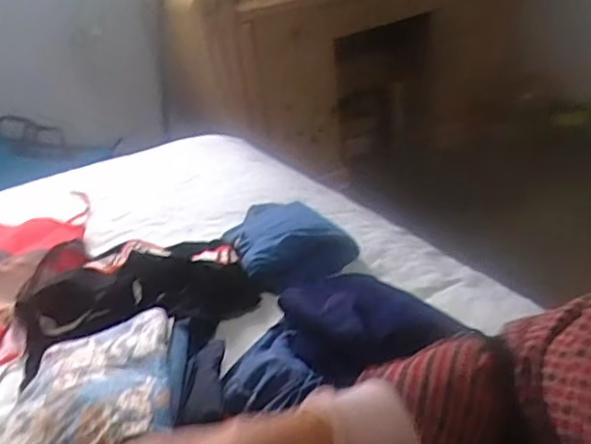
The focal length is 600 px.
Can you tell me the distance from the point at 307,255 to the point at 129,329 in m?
0.34

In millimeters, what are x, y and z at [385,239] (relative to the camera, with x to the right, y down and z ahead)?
(175, 35, 1152)

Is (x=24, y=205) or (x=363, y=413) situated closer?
(x=363, y=413)

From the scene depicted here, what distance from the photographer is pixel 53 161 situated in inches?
88.90

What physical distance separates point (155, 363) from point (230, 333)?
0.29m

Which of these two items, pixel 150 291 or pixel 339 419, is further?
pixel 150 291

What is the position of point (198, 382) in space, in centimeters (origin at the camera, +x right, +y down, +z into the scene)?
(-11.6, 19.2, 71.2)

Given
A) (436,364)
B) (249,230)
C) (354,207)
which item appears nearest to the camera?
(436,364)

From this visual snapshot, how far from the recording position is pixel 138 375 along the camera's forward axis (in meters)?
0.64

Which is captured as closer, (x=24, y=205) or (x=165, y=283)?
(x=165, y=283)

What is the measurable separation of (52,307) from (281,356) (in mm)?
380

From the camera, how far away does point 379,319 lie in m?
0.69

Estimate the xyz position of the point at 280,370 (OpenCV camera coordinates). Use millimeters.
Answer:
(-18, 176, 706)

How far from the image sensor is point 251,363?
75.4cm

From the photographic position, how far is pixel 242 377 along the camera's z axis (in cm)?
73.5

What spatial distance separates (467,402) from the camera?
0.35m

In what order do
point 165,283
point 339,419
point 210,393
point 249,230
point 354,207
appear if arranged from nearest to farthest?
point 339,419
point 210,393
point 165,283
point 249,230
point 354,207

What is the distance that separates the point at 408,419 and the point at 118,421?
1.119 ft

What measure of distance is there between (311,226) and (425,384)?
28.13 inches

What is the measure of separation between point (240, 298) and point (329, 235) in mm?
201

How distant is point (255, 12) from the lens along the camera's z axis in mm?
2094

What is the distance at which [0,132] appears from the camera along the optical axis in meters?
2.15

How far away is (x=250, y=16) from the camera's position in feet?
7.02
